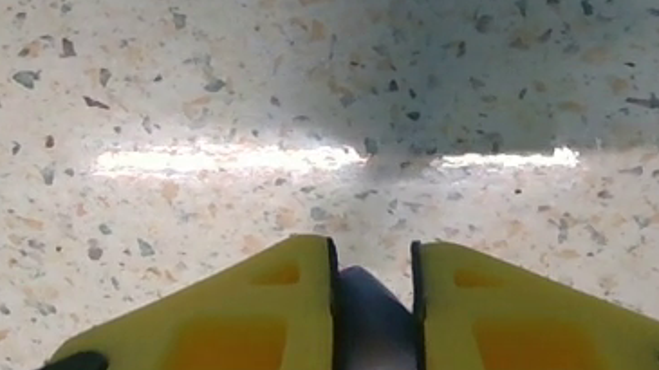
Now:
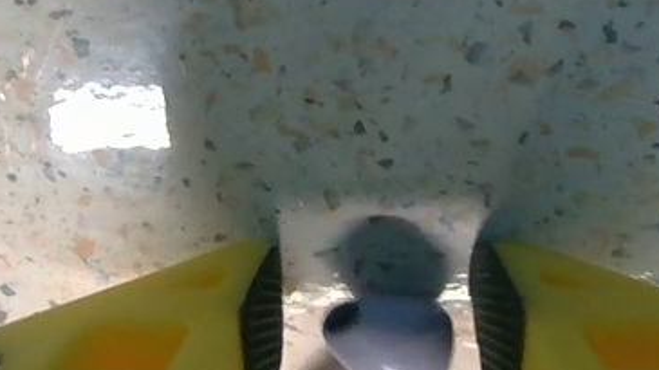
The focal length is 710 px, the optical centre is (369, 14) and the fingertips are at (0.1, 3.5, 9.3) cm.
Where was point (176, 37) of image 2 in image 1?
[253, 12]
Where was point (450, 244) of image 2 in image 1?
[466, 186]
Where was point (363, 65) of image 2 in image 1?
[396, 34]
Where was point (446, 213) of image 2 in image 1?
[463, 159]
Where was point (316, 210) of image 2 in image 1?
[359, 156]
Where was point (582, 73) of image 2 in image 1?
[566, 39]
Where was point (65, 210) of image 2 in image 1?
[157, 158]
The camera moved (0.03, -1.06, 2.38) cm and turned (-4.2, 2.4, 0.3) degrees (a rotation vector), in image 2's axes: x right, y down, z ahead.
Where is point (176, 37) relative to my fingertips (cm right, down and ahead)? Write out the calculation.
Same point in image 1: (253, 12)
Lens distortion: small
Corrected for the turn = (253, 12) rotated by (4.2, -2.4, -0.3) degrees = (222, -40)
Parallax in y = -40 − 37 = -77 px
Pixels from centre = -40 − 14 = -54 px
Depth = (focal length × move down − pixels from centre × move ahead) ÷ parallax = (710 × (-1.06) − (-54) × 2.38) ÷ (-77) = (-752.6 − (-128.52)) ÷ (-77) = -624.08 ÷ (-77) = 8.1 cm
Right of the camera = (x − centre x) × depth ÷ focal length = (176 − 369) × 8.1 ÷ 710 = -2.2 cm
Down from the camera = (y − centre y) × depth ÷ focal length = (37 − 14) × 8.1 ÷ 710 = 0.3 cm
From the fingertips = (right, down, depth) − fingertips = (-2.2, 0.3, 8.1) − (0.1, 3.5, 9.3) = (-2.3, -3.2, -1.2) cm
Between the fingers? no
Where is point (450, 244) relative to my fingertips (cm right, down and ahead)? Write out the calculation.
Same point in image 1: (466, 186)
Lens distortion: small
Corrected for the turn = (466, 186) rotated by (4.2, -2.4, -0.3) degrees = (435, 131)
Parallax in y = 131 − 244 = -113 px
Pixels from centre = 131 − 14 = 117 px
Depth = (focal length × move down − pixels from centre × move ahead) ÷ parallax = (710 × (-1.06) − 117 × 2.38) ÷ (-113) = (-752.6 − 278.46) ÷ (-113) = -1031.06 ÷ (-113) = 9.1 cm
Right of the camera = (x − centre x) × depth ÷ focal length = (450 − 369) × 9.1 ÷ 710 = 1.0 cm
Down from the camera = (y − centre y) × depth ÷ focal length = (244 − 14) × 9.1 ÷ 710 = 2.9 cm
From the fingertips = (right, down, depth) − fingertips = (1.0, 2.9, 9.1) − (0.1, 3.5, 9.3) = (0.9, -0.6, -0.2) cm
Between the fingers? yes
